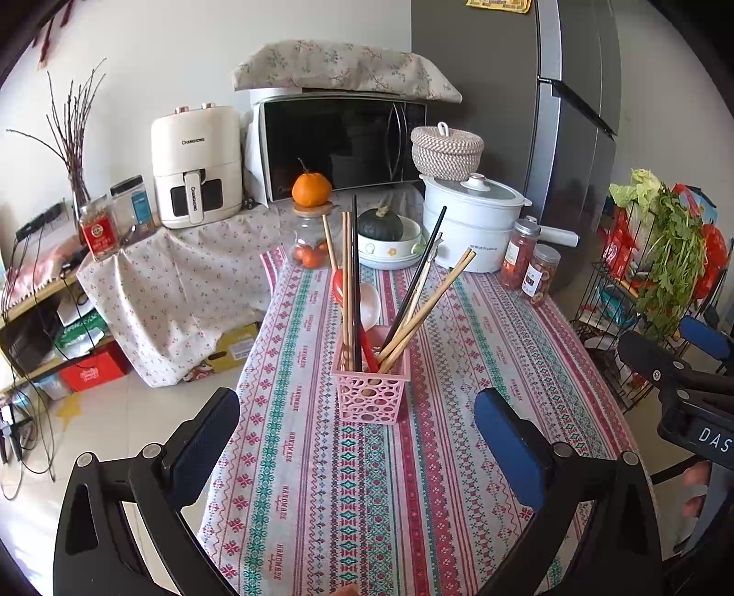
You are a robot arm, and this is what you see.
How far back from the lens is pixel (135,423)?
It's 583mm away.
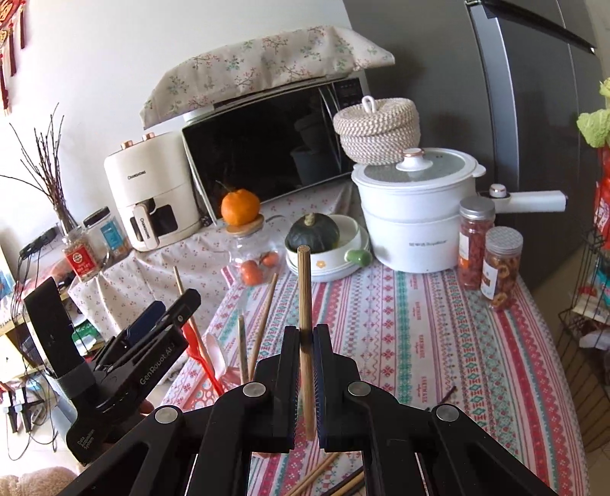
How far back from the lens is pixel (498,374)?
It's 282mm away.
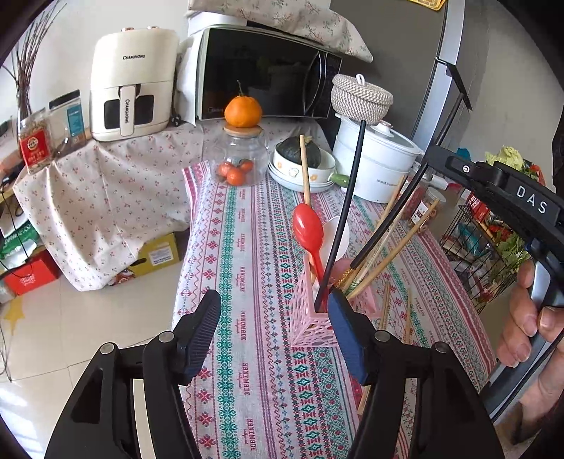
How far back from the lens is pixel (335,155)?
It's 531mm away.
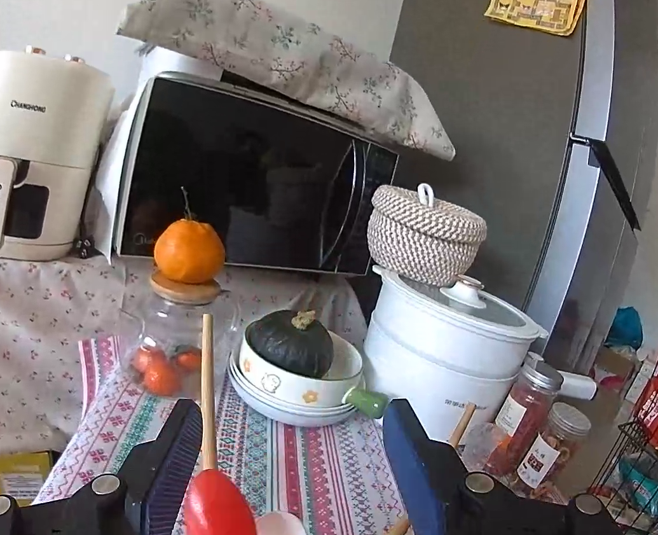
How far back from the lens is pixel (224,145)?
It's 511mm away.
